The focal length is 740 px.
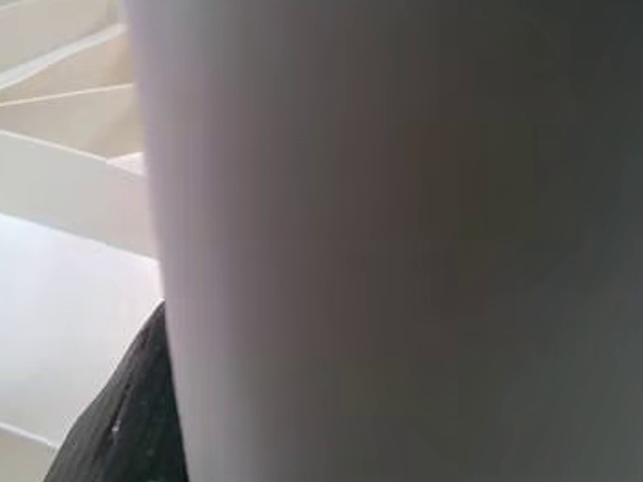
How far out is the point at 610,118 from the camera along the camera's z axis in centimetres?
4.0

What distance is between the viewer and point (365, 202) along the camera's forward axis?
44mm

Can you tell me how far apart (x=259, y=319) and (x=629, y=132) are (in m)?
0.027

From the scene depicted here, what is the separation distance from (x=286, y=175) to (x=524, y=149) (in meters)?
0.014

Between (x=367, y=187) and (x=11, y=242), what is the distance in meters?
0.243

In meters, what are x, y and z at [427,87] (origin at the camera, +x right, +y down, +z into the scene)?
(0.006, -0.009, 0.041)

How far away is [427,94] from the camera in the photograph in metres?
0.041

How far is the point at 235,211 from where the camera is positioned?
0.049 meters

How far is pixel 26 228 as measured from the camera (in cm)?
26.8

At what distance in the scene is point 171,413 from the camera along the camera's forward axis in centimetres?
6.5

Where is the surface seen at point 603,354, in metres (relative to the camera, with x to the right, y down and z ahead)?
(0.018, 0.007, 0.048)

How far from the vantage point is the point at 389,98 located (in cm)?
4.1

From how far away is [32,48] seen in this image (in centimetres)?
40.0

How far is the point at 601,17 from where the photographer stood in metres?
0.038

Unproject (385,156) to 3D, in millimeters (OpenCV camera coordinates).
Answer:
(4, -5, 43)

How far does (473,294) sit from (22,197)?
264 mm

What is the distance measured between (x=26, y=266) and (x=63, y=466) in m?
0.200
